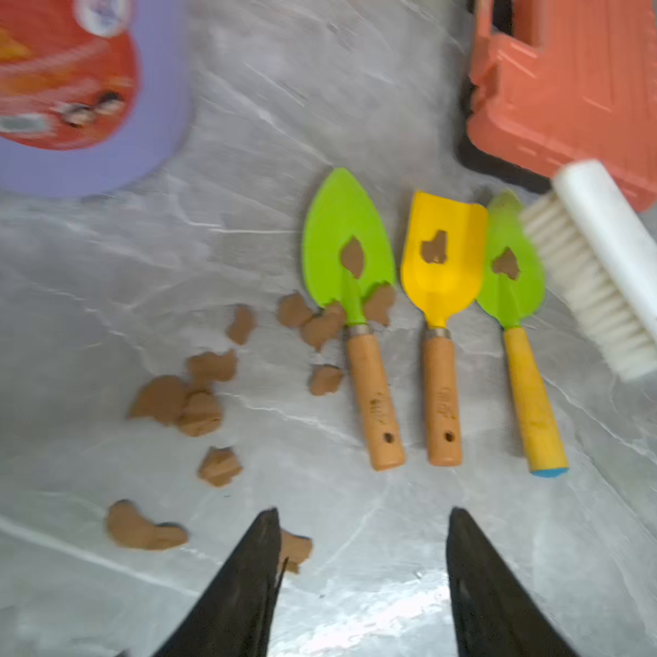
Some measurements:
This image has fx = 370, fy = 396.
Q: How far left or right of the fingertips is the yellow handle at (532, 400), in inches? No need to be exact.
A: Something like 5 inches right.
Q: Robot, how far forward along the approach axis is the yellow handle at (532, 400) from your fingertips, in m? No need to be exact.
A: 0.15 meters in the pointing direction.
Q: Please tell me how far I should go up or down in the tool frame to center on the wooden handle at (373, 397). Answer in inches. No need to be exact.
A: Shift 2 inches down.
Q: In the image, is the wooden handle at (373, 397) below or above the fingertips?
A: In the image, the wooden handle at (373, 397) is above the fingertips.
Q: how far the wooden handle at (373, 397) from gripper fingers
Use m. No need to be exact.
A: Roughly 0.14 meters.
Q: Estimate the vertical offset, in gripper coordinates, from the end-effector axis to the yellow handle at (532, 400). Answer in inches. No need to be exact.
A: Shift 3 inches down.
